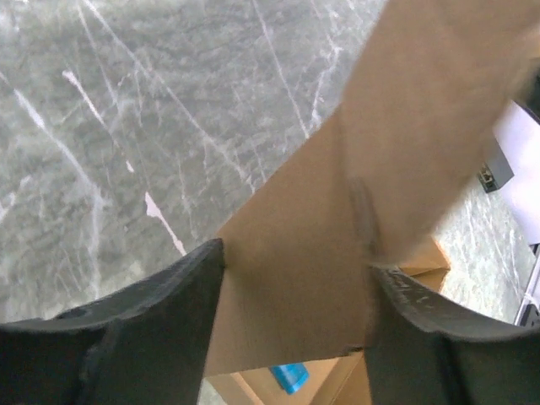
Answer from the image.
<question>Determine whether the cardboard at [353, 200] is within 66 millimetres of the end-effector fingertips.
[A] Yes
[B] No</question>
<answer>[A]</answer>
